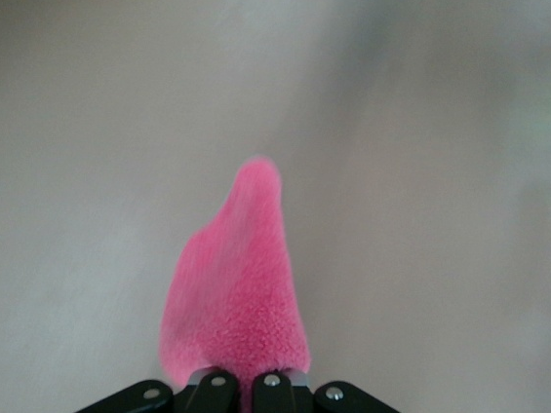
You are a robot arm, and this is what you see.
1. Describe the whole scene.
A fuzzy pink cloth stands up in a peak from between two black gripper fingers at the bottom of the view. Behind it is a plain, blurry greyish surface with soft patches of light and shadow.
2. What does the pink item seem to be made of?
Soft, fuzzy fabric
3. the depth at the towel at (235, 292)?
14 cm
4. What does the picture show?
A black gripper holds a fuzzy pink cloth in front of a plain, blurry grey background.
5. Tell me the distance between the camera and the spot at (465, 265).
52 cm
